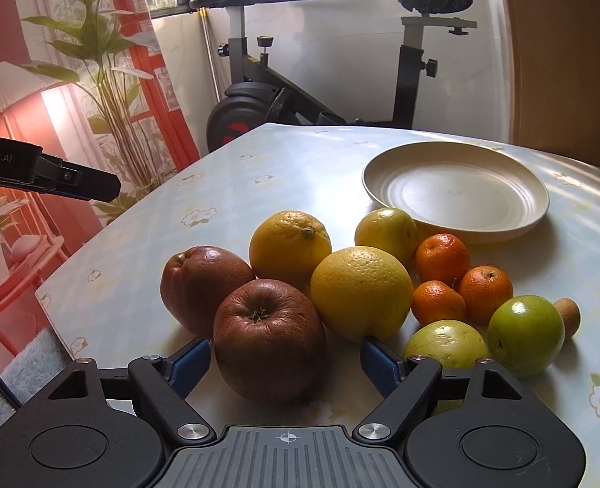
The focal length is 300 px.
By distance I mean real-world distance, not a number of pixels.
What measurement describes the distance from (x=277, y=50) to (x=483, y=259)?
1250 millimetres

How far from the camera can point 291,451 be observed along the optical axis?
0.049m

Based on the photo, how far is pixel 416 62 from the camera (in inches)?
26.71

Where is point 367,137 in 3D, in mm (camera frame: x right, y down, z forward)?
(111, -174, 475)

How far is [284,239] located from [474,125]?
1.062 metres

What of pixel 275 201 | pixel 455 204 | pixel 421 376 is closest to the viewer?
pixel 421 376

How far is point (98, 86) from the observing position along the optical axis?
0.586 meters

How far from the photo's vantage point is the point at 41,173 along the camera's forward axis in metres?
0.117

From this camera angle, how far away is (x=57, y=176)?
132 mm

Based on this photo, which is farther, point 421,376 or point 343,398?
point 343,398

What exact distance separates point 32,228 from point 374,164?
0.721m

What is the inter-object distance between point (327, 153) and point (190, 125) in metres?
1.012

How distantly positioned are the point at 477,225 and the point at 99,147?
0.809m

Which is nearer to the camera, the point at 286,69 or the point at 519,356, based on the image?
the point at 519,356

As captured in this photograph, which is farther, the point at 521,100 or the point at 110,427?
the point at 521,100

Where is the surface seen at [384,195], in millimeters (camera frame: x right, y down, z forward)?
(85, -49, 302)

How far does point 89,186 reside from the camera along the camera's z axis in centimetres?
15.6

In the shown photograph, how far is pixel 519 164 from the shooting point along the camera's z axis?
275 mm

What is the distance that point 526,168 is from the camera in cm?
26.5

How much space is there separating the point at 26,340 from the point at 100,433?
792mm

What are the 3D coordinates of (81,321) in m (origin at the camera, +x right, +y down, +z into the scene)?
(-0.222, 0.074, 0.248)

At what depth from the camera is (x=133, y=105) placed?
0.691m

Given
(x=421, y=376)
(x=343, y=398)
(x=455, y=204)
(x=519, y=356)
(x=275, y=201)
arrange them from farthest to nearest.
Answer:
1. (x=275, y=201)
2. (x=455, y=204)
3. (x=343, y=398)
4. (x=519, y=356)
5. (x=421, y=376)
